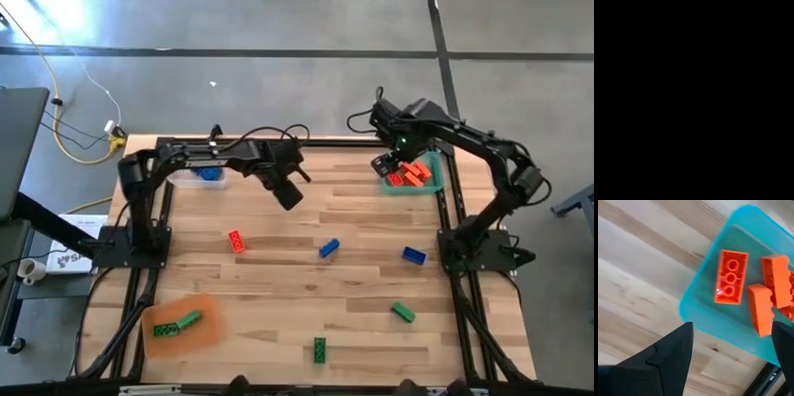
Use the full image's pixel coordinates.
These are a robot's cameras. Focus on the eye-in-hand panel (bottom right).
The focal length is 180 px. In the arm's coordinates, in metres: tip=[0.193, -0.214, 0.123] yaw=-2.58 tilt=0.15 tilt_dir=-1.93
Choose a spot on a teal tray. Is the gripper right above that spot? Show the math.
Teal tray: pixel (704, 298)
Spot straight below the gripper: (715, 288)
Error right in the image: about -0.013 m
Error up in the image: about -0.019 m
Image right, in the arm's axes = (cos(yaw), sin(yaw)) = (cos(-2.58), sin(-2.58)) = (-0.846, -0.533)
Image up, in the arm's axes = (-sin(yaw), cos(yaw)) = (0.533, -0.846)
Move = error right * image right + error up * image up = -0.013 * (-0.846, -0.533) + (-0.019) * (0.533, -0.846) = (0.001, 0.023) m
Goal = tip + move = (0.193, -0.214) + (0.001, 0.023) = (0.194, -0.191) m
Length of the move = sqrt(0.001^2 + 0.023^2) = 0.023 m
Lined up (within 0.02 m)? 0.023 >= 0.02, so no
